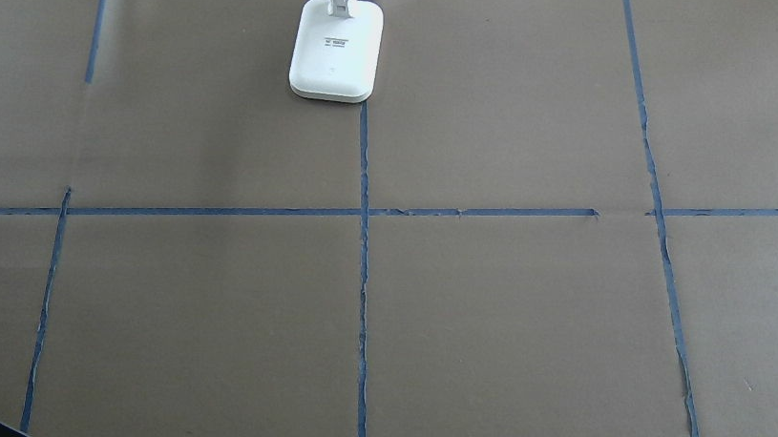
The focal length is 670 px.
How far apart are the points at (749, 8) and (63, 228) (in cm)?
106.2
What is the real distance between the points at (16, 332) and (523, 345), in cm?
63.2
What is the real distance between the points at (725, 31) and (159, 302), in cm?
91.9
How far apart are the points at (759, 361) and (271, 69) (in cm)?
76.7
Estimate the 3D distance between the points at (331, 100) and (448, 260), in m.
0.294
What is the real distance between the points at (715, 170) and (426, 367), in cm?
49.6
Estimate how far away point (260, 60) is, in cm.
98.4
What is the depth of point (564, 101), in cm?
96.8
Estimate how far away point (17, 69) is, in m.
0.976
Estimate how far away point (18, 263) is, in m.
0.865
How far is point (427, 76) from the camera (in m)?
0.980
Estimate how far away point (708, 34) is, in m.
1.010
